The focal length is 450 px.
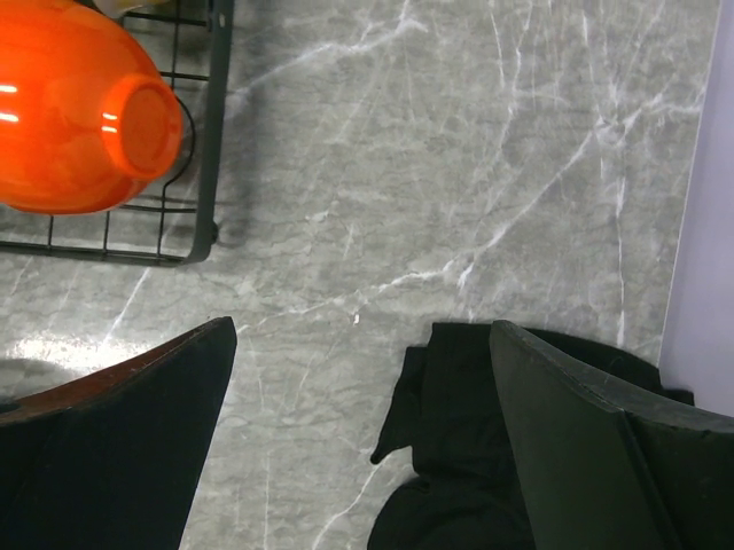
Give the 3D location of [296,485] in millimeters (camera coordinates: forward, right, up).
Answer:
(356, -63, -169)

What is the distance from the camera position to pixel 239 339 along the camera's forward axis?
0.343 meters

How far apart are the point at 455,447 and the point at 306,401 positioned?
12.3 cm

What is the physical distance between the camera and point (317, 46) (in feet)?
1.092

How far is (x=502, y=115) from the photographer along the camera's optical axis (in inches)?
13.83

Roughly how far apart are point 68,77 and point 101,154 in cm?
3.4

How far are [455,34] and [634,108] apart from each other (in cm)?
15.8

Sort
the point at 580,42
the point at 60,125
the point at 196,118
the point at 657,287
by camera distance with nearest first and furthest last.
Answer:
the point at 60,125 → the point at 196,118 → the point at 580,42 → the point at 657,287

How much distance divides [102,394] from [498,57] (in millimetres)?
357

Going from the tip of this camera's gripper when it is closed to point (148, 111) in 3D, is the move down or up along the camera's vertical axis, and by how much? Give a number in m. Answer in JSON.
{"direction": "up", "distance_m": 0.099}

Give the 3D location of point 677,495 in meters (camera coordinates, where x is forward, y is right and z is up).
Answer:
(0.059, 0.040, -0.030)

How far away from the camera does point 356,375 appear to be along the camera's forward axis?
35.5 centimetres

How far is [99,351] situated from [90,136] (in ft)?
0.629

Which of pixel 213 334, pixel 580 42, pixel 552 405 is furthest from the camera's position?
pixel 580 42

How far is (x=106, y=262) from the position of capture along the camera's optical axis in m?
0.329

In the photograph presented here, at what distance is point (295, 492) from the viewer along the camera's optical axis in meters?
0.357

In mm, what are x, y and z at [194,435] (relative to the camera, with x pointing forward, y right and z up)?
(117, -47, -43)

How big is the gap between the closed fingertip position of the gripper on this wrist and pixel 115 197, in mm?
164

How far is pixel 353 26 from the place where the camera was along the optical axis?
33.4 cm

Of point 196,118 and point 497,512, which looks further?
point 497,512

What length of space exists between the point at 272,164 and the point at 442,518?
306 mm

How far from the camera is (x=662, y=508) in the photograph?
6.3cm

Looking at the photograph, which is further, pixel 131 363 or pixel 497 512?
pixel 497 512

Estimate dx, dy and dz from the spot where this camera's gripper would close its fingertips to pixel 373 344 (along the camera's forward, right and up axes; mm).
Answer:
(205, 4, -38)

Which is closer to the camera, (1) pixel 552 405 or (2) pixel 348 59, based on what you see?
(1) pixel 552 405

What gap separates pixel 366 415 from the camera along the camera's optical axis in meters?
0.358

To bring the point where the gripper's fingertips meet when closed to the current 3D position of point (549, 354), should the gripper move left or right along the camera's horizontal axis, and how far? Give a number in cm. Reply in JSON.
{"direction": "right", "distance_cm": 4.7}
